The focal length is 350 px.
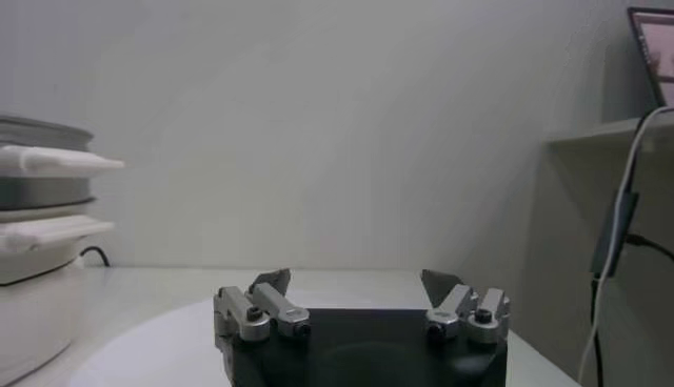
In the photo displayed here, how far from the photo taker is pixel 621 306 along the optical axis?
77.4cm

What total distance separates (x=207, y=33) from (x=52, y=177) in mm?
439

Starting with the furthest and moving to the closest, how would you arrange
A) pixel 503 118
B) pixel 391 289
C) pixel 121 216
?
pixel 503 118 → pixel 121 216 → pixel 391 289

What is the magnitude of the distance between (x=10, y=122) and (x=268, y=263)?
466 mm

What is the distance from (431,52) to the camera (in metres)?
0.683

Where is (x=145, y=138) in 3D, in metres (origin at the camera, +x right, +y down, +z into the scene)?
(-0.361, -0.105, 0.634)

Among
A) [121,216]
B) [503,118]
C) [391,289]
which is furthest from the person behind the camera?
[503,118]

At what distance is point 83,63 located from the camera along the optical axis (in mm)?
614

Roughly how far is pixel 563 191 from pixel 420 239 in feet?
1.099

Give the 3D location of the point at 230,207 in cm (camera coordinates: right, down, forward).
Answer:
(-21.2, 2.4, 65.9)

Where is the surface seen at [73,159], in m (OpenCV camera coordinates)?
(-0.220, -0.029, 0.281)

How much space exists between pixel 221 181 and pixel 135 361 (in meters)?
0.398

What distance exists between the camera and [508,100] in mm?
710

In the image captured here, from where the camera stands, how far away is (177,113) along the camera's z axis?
63.7 centimetres

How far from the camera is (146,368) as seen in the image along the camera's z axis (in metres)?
0.298

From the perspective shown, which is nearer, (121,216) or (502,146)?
(121,216)

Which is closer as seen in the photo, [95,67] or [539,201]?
[95,67]

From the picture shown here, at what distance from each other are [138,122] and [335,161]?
14.61 inches

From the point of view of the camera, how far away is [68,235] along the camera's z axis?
283mm

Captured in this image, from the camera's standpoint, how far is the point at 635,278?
0.772 m

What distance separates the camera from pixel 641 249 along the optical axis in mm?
766

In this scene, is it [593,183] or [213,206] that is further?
[593,183]

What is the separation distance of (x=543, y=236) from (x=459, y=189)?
0.723 feet
